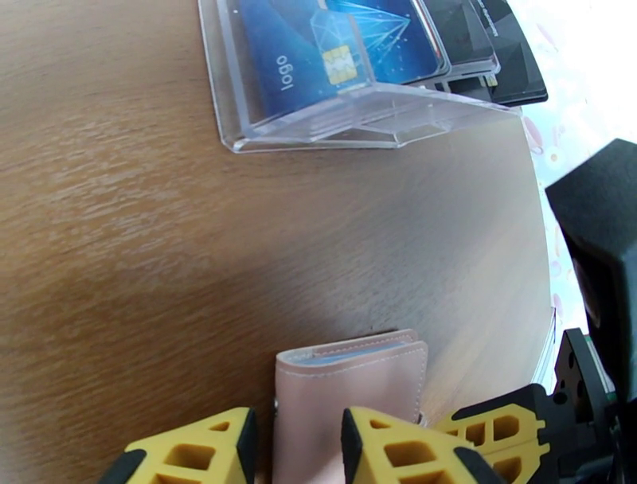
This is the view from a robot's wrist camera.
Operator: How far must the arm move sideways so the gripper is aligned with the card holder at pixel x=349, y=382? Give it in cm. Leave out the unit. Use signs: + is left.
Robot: -1.1
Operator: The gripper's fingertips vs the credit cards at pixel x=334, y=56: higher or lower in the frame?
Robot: lower
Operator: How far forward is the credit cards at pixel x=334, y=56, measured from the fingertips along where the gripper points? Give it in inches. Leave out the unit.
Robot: 1.3
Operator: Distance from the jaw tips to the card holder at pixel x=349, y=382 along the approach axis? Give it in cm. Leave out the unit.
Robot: 0.6
